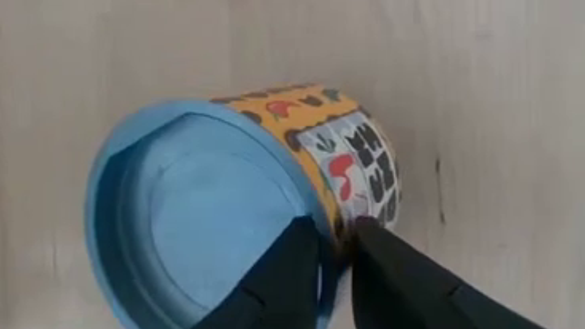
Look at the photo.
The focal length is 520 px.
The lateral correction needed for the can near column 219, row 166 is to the left.
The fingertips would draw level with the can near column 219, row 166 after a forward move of 12 mm.
